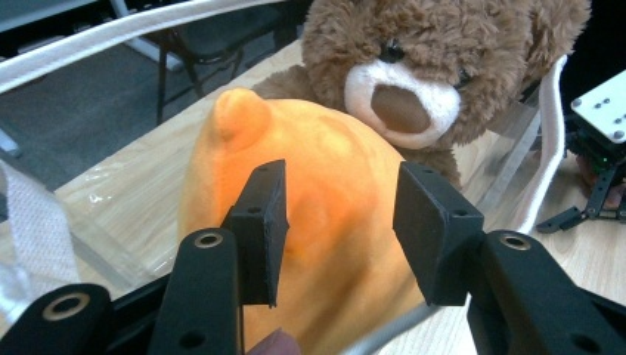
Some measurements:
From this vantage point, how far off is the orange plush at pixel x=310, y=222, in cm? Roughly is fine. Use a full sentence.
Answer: The z-distance from the camera to the orange plush at pixel x=310, y=222 is 12 centimeters.
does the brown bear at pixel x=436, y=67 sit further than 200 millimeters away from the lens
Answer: no
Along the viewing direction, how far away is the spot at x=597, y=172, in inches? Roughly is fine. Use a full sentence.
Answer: The z-distance from the camera to the spot at x=597, y=172 is 13 inches.
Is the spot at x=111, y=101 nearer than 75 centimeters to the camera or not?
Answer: no
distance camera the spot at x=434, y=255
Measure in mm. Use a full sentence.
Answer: The z-distance from the camera to the spot at x=434, y=255 is 80 millimeters.
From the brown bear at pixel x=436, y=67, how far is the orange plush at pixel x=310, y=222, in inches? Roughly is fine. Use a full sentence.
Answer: In the real scene, the brown bear at pixel x=436, y=67 and the orange plush at pixel x=310, y=222 are separated by 4 inches, point to point.
